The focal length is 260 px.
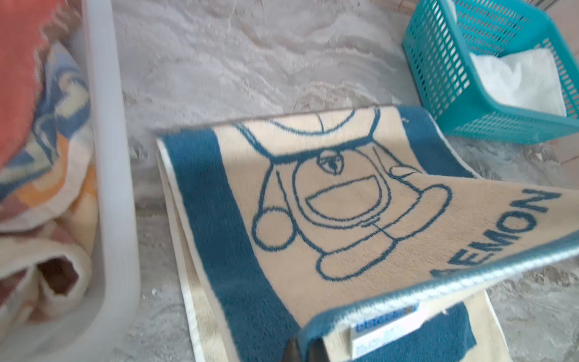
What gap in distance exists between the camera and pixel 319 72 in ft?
1.27

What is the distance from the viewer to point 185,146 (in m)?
0.27

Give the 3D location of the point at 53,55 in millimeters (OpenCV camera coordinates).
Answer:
(-188, -94, 231)

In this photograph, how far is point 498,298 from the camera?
0.34 m

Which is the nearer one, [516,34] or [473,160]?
[473,160]

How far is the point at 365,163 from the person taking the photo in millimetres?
338

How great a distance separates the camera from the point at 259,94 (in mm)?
336

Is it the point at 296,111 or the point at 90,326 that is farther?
the point at 296,111

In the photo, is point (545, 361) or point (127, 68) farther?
point (545, 361)

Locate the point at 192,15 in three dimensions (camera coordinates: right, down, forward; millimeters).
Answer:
(-119, -192, 351)

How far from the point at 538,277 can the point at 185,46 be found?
590 mm

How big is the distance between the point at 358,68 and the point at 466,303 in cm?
35.0

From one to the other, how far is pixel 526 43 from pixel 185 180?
712 millimetres

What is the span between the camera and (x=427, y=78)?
423mm

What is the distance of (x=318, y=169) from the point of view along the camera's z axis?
0.31 m

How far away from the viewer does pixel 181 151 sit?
26.4 cm

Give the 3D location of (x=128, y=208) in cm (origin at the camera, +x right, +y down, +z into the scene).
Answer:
(-8.5, 1.4, 14.5)

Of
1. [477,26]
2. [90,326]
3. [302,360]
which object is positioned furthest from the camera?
[477,26]

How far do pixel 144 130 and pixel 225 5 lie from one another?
0.21 meters

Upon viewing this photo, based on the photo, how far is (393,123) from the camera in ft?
1.24

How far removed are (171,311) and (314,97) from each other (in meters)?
0.29

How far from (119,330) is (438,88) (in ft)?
1.50

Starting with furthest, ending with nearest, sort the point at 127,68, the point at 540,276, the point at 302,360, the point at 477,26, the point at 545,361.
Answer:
the point at 477,26, the point at 540,276, the point at 545,361, the point at 127,68, the point at 302,360
